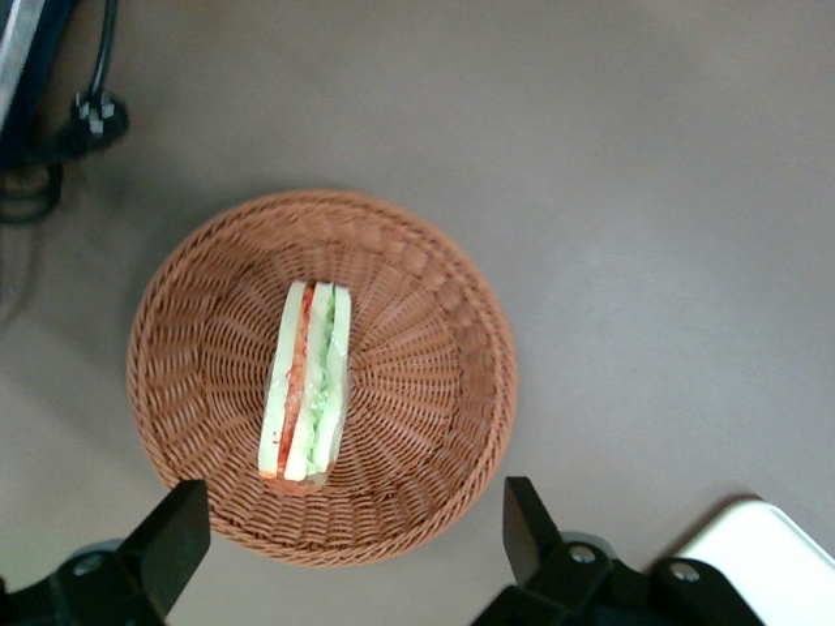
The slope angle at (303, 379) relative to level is 48 deg.
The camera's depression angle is 82 deg.
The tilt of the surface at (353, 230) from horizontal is 58 deg.
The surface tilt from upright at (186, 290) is 26 deg.
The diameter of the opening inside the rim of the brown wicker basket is 273 millimetres.
